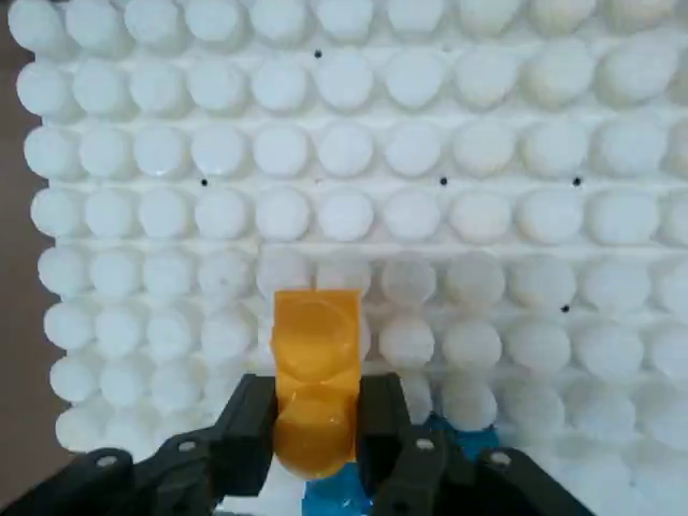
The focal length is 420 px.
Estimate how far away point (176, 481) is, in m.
0.09
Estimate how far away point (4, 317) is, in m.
0.28
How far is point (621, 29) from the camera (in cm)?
17.7
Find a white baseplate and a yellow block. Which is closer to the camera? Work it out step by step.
White baseplate: at (471, 161), depth ≈ 18.9 cm
Yellow block: at (316, 330), depth ≈ 12.4 cm
Compare the depths: 12.4 < 18.9
Answer: yellow block
